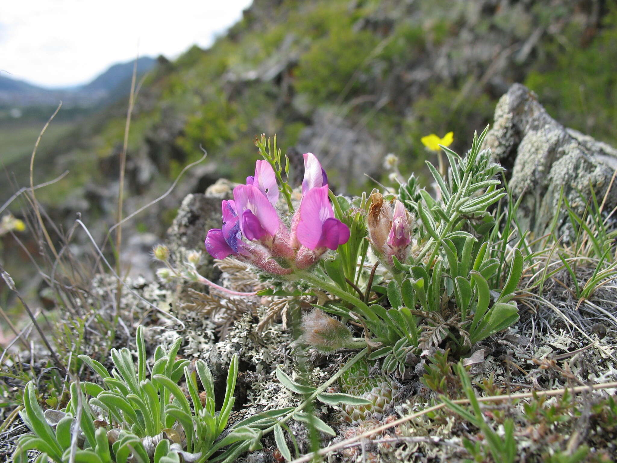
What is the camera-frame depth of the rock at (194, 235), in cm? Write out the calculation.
Edges: (203, 194), (200, 274)
Physical size parallel to the image plane ≈ 4.0 cm
Size in pixels = √((203 − 200)² + (274 − 194)²) = 80 px
Focal length ≈ 550 px
Distance from the camera = focal length × physical size / size in pixels = 550 × 4.0 / 80 = 27.5 cm
